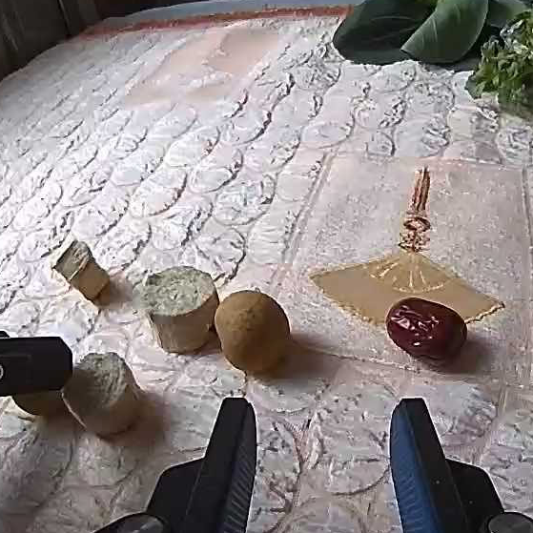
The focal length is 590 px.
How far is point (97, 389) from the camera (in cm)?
19.0
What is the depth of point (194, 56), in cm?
46.7
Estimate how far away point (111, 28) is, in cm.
61.4
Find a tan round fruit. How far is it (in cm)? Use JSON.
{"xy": [252, 325], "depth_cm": 19.7}
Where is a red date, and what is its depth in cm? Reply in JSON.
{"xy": [427, 330], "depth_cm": 18.9}
